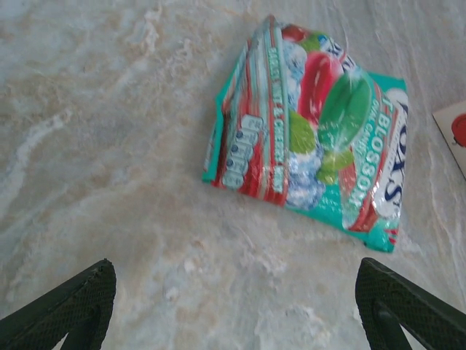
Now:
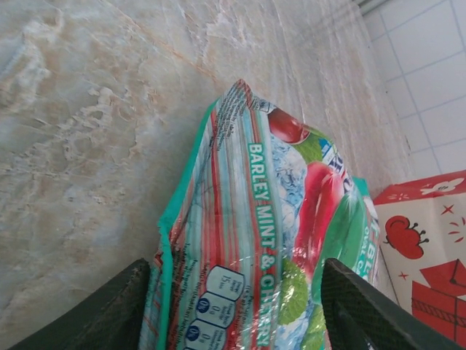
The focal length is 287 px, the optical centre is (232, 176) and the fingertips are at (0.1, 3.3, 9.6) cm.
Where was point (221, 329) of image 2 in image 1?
[250, 146]
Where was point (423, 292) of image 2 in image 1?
out of view
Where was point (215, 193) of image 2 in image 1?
[248, 80]
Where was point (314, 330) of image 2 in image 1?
[326, 166]
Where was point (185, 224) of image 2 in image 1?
[231, 100]
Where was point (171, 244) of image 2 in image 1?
[223, 110]
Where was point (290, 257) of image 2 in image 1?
[295, 110]
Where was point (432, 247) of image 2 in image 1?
out of view
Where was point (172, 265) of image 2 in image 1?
[223, 120]
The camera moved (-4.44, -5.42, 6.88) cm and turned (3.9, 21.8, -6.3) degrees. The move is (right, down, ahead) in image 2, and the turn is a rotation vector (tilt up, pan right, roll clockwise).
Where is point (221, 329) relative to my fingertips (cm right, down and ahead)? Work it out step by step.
Match in image 1: (250, 146)
Lens distortion: small
Without the rotation = (250, 146) rotated by (-3.9, -21.8, 6.3) degrees = (140, 161)
Parallax in y = 161 − 329 = -168 px
Pixels from centre = 161 − 176 = -15 px
Depth = (focal length × move down − pixels from centre × move ahead) / parallax = (287 × (-5.42) − (-15) × 6.88) / (-168) = (-1555.54 − (-103.2)) / (-168) = -1452.34 / (-168) = 8.6 cm
Right of the camera = (x − centre x) × depth / focal length = (221 − 232) × 8.6 / 287 = -0.3 cm
Down from the camera = (y − centre y) × depth / focal length = (329 − 176) × 8.6 / 287 = 4.6 cm
From the fingertips = (right, down, depth) − fingertips = (-0.3, 4.6, 8.6) − (0.1, 3.3, 9.6) = (-0.4, 1.3, -1.0) cm
Is that point where the fingertips would close? yes
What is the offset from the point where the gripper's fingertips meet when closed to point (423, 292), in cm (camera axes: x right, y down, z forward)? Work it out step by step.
Match in image 1: out of view, so can't triangulate
Estimated depth ≈ 24.1 cm
Right of the camera ≈ 16.3 cm
Down from the camera ≈ 9.9 cm
From the fingertips = (right, down, depth) − fingertips = (16.3, 9.9, 24.1) − (0.1, 3.3, 9.6) = (16.2, 6.6, 14.5) cm
Is that point where the fingertips would close? no
